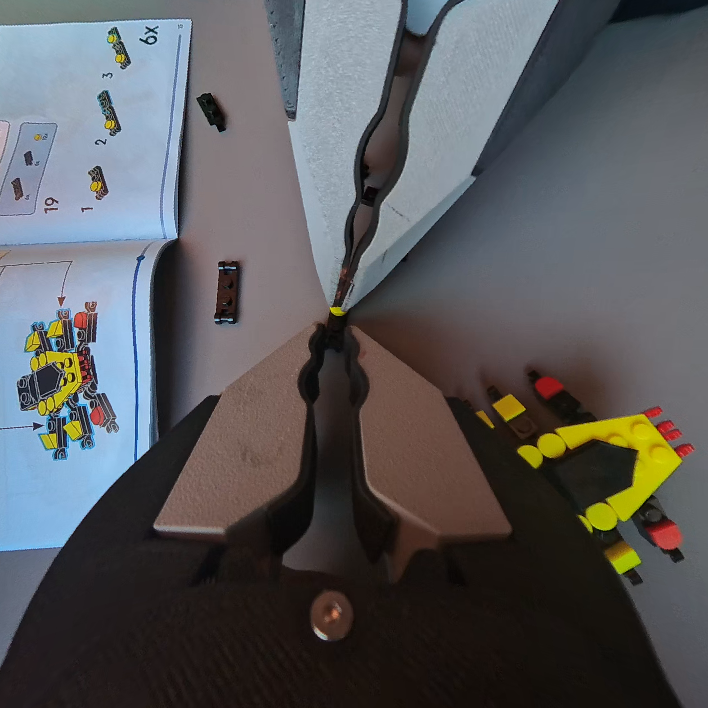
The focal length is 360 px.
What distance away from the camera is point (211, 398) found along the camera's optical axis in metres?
0.092

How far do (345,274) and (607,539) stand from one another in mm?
126

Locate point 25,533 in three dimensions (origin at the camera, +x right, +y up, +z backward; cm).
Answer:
(-12.1, -6.6, -12.6)

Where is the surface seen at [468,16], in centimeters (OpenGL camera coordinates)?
(2.8, 8.4, -9.4)

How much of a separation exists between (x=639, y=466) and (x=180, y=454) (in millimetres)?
131

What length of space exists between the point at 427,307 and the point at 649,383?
96 millimetres

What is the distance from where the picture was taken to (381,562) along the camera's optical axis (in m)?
0.133

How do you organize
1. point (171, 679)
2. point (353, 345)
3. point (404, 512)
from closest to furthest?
point (171, 679) → point (404, 512) → point (353, 345)

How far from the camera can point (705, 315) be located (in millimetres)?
166

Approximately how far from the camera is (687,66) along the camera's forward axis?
20.3 centimetres

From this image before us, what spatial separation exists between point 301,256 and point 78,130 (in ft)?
0.426

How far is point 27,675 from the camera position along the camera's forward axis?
0.145 ft

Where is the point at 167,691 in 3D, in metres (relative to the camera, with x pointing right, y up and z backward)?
(-0.022, -0.040, -0.041)

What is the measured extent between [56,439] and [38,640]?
0.106m

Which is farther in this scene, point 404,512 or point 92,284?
point 92,284

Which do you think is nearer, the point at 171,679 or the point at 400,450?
the point at 171,679

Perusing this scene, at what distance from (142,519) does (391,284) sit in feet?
0.423

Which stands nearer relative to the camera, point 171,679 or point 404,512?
point 171,679

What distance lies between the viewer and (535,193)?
0.585 feet

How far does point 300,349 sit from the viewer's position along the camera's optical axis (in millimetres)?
113

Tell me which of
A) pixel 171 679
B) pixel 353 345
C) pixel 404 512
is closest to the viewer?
pixel 171 679

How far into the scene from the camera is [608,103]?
7.63 inches

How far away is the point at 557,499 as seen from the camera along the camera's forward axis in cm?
7.1
